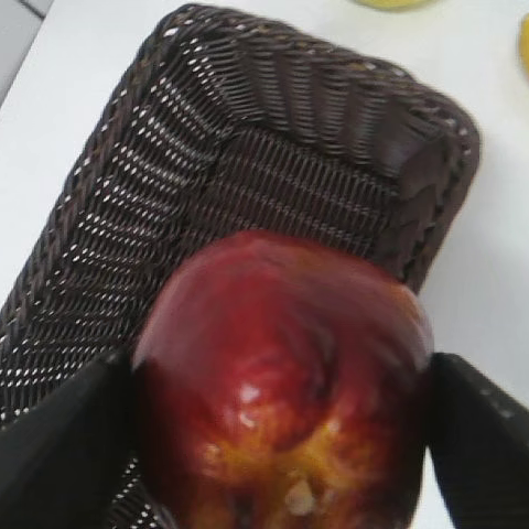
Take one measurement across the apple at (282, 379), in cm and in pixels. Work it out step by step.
Real size ≈ 5.7 cm
Opposite edges: (139, 379), (425, 379)
Apparent size = 425 - 139 = 286 px
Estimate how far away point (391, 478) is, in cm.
9.6
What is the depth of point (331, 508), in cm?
9.4
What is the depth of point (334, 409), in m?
0.093
